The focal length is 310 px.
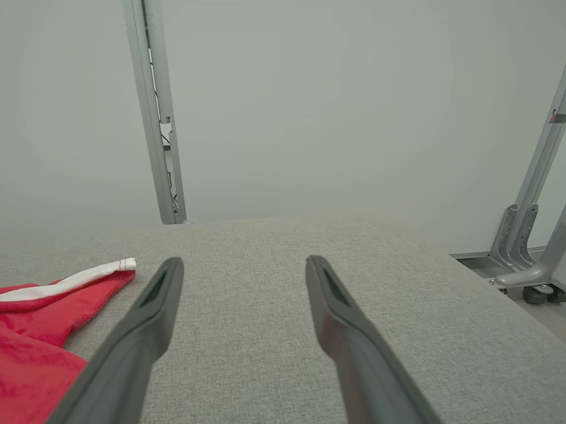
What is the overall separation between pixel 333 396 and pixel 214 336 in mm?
106

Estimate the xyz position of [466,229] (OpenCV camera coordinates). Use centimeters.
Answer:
(55.5, 5.8, 100.2)

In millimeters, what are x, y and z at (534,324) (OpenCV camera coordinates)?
(248, 113, 320)

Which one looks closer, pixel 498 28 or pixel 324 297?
pixel 324 297

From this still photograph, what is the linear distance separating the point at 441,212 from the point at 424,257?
1.971 feet

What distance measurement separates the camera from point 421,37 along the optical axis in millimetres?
769

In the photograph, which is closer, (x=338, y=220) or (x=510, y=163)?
(x=338, y=220)

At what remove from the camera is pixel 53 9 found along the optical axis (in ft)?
1.87

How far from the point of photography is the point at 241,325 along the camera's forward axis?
26.7 cm

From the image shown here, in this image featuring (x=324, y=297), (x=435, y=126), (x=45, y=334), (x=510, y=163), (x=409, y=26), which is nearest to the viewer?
(x=324, y=297)

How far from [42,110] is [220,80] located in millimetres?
403

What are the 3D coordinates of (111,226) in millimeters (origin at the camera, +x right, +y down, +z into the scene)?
(-447, 37, 741)

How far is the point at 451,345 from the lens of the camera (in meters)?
0.28

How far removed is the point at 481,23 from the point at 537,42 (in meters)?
0.17

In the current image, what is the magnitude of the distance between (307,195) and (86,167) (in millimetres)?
563

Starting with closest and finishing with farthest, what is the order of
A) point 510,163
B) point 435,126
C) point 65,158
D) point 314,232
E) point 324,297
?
point 324,297 < point 314,232 < point 65,158 < point 435,126 < point 510,163

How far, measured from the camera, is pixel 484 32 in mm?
796

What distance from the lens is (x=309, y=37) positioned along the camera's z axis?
71.5 cm

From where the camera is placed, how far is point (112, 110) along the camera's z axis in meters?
0.66

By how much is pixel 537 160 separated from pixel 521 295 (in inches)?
15.49

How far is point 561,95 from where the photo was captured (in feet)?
2.91

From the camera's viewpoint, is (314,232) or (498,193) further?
(498,193)

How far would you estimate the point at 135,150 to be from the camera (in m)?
0.70
